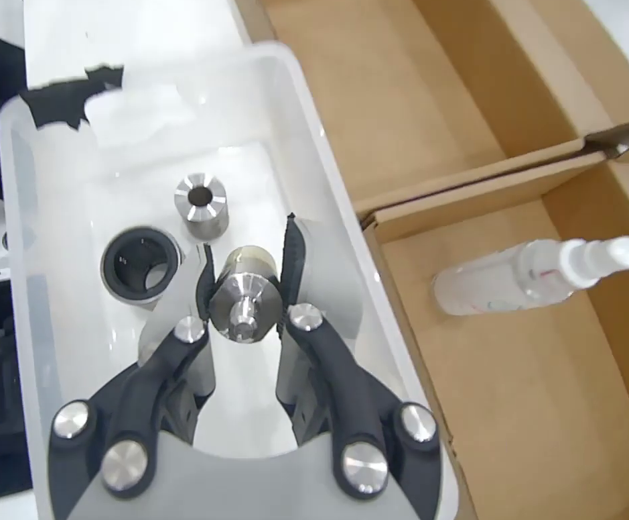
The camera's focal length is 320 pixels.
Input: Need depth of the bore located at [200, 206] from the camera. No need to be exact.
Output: That's 23 centimeters.
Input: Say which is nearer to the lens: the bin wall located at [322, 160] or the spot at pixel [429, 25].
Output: Pretty sure it's the bin wall located at [322, 160].
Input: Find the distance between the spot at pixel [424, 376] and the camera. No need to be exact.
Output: It's roughly 21 centimeters from the lens.
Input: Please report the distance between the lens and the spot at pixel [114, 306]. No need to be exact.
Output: The camera is 24 centimeters from the spot at pixel [114, 306].
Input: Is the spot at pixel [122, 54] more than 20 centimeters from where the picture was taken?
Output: Yes.
